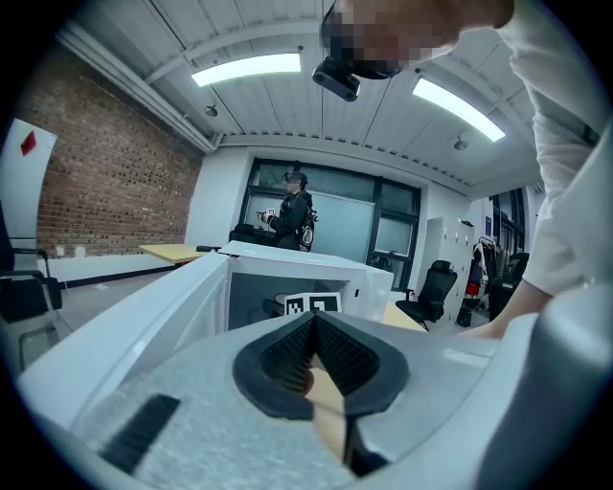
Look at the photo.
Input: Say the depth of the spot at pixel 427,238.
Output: 2.30 m
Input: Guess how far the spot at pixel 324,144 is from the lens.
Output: 2.28 m
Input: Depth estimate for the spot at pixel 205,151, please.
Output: 2.23 m
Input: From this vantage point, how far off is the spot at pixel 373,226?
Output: 2.58 m
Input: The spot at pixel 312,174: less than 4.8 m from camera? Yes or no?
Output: Yes
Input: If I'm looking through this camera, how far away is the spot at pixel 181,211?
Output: 2.24 m
